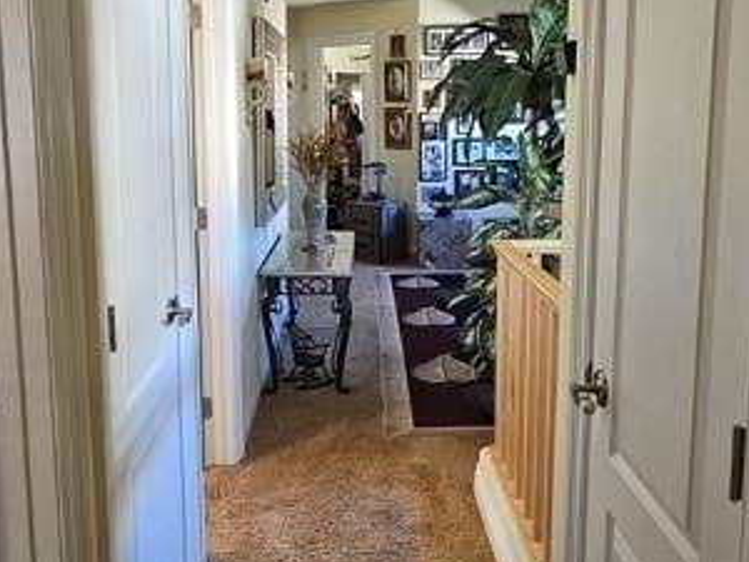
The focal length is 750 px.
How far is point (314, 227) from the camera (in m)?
4.35
